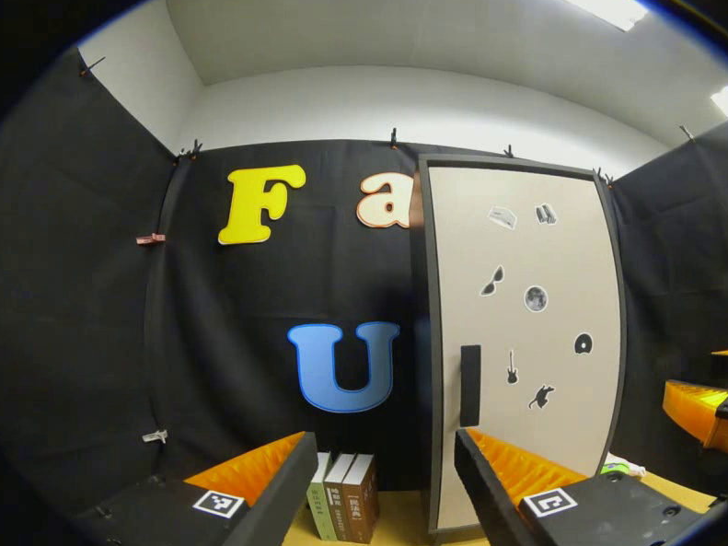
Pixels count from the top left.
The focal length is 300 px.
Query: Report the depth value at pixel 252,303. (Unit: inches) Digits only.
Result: 32.8
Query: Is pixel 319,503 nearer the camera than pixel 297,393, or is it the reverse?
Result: pixel 319,503
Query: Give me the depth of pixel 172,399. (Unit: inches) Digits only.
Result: 27.1
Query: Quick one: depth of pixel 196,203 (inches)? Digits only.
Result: 33.8
